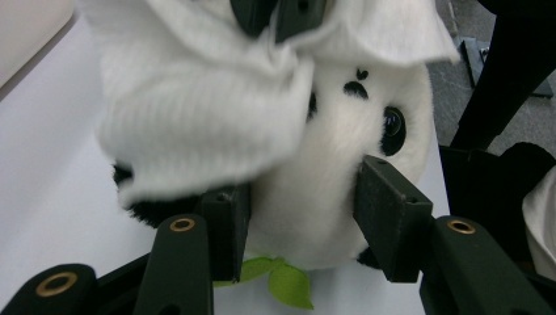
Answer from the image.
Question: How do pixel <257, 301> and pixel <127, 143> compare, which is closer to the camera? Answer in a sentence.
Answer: The nearer one is pixel <127, 143>.

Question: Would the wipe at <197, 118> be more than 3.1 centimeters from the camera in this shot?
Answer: Yes.

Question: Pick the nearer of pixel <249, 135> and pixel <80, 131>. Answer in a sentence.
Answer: Pixel <249, 135> is closest.

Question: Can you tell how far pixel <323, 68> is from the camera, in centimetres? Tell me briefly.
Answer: 9.6 centimeters, roughly.

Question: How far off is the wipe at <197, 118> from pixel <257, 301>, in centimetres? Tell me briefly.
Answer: Roughly 11.5 centimeters in a straight line.

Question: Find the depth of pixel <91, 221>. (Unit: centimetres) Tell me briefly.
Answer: Maybe 17.3 centimeters.

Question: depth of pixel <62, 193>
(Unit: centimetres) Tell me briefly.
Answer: Roughly 18.3 centimeters.

